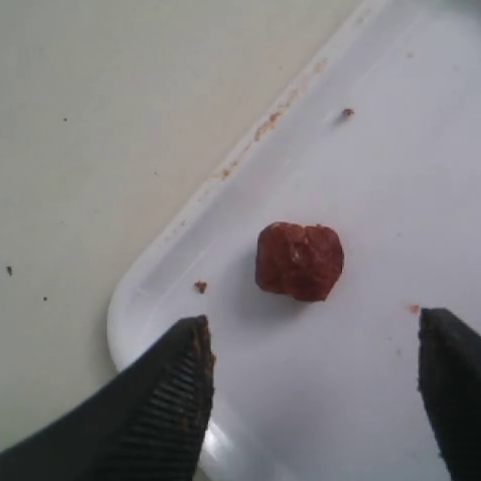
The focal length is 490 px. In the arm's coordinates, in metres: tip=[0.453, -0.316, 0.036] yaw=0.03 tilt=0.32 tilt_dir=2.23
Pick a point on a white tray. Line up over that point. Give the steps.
White tray: pixel (471, 186)
Spot straight below the gripper: (339, 292)
Offset right in the image ≈ 0.042 m
Offset up in the image ≈ 0.037 m
Image right, in the arm's axes = (cos(yaw), sin(yaw)) = (cos(0.03), sin(0.03)) = (1.000, 0.030)
Image up, in the arm's axes = (-sin(yaw), cos(yaw)) = (-0.030, 1.000)
Move = offset right × image right + offset up × image up = 0.042 × (1.000, 0.030) + 0.037 × (-0.030, 1.000) = (0.041, 0.038) m
New position = tip + move = (0.453, -0.316) + (0.041, 0.038) = (0.494, -0.278) m
Length of the move = √(0.041² + 0.038²) = 0.056 m
Lined up before the move (within 0.02 m)? 0.056 ≥ 0.02, so no
